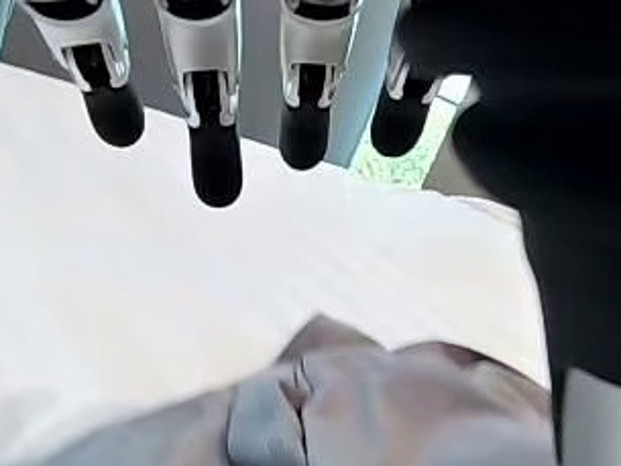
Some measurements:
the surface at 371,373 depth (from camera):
27.0 centimeters
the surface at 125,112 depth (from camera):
18.5 centimeters
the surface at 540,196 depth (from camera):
6.2 centimeters
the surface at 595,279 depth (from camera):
6.6 centimeters
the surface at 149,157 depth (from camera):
54.9 centimeters
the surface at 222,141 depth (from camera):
19.1 centimeters
